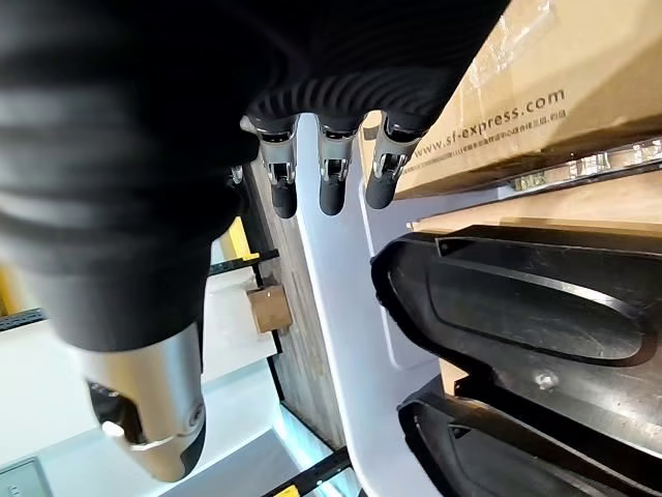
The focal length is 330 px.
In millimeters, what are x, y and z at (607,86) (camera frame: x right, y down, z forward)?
(157, -96, 174)

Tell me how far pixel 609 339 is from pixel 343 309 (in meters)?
0.28

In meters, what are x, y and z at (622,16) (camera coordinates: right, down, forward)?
(0.154, -0.125, 0.159)

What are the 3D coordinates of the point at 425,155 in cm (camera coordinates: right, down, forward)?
(9.5, -9.3, 28.3)

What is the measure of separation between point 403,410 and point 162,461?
0.43 m

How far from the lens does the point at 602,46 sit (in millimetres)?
171

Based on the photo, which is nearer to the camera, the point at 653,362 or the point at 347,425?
the point at 653,362

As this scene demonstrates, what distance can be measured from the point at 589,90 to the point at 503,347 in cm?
19.1

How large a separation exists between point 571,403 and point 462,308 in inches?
4.12

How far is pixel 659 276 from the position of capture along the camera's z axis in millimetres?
175

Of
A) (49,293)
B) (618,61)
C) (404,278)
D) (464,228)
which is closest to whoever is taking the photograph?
(49,293)

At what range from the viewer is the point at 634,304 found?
7.38 inches

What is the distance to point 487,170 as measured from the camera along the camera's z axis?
0.26 meters

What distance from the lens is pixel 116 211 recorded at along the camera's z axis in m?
0.05

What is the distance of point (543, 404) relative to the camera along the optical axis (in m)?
0.26

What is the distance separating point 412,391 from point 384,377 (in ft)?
0.17

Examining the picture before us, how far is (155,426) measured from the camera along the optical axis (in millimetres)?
68

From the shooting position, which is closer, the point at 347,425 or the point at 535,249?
the point at 535,249

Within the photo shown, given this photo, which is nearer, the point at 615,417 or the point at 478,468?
the point at 615,417

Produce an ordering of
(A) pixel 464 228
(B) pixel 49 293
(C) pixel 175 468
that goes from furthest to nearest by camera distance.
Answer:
1. (A) pixel 464 228
2. (C) pixel 175 468
3. (B) pixel 49 293

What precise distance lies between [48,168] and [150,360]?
3.6cm

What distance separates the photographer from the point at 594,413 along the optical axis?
8.80 inches

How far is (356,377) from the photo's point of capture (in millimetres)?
448
